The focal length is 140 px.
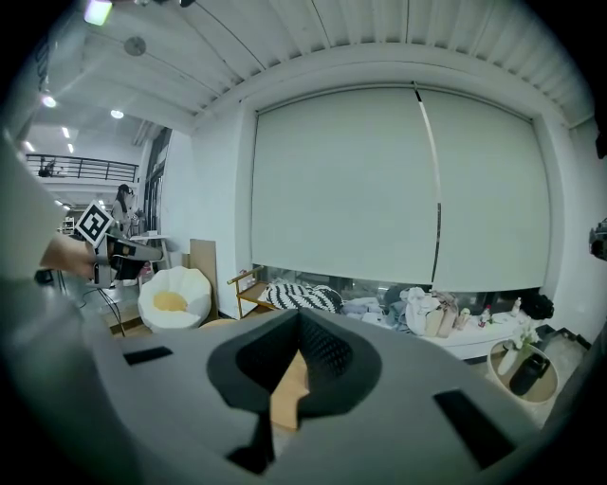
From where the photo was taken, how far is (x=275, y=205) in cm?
137.2

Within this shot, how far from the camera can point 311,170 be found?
1198mm

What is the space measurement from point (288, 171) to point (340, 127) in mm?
629

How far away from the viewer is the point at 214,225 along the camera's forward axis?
1466 millimetres

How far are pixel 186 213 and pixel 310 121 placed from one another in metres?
2.011

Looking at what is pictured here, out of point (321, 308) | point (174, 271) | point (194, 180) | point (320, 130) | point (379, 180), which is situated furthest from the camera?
point (194, 180)

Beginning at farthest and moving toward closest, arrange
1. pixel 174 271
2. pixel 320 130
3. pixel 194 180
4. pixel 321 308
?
pixel 194 180
pixel 174 271
pixel 320 130
pixel 321 308

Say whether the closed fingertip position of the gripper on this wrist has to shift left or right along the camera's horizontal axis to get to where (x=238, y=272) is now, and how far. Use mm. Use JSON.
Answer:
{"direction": "left", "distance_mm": 647}

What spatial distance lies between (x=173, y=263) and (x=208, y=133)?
1.933m

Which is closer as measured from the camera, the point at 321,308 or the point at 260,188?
the point at 321,308

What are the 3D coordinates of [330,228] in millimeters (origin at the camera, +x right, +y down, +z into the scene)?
(239, -92, 1178)

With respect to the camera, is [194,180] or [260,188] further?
[194,180]

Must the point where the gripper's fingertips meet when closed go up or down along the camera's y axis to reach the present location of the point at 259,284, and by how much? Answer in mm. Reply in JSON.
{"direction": "down", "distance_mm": 336}

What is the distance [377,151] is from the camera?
3.183 feet

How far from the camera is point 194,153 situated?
1.611 metres

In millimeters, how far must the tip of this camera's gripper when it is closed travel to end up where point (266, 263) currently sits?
1421

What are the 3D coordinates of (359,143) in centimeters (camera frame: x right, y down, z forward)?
(48.3, -80.1, 101.4)

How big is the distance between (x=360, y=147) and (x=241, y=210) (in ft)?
4.128

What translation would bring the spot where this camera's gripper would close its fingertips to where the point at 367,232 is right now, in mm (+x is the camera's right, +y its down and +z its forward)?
(521, -110, 957)

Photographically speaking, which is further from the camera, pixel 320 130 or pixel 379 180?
pixel 320 130

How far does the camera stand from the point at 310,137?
1.171 meters

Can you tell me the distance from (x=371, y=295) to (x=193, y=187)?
254.7cm

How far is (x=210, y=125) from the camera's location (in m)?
1.462

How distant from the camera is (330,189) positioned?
3.772 ft

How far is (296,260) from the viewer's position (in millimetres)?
1326

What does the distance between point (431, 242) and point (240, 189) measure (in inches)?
69.25

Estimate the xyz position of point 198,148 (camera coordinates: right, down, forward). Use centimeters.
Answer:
(-146.1, -130.1, 156.9)
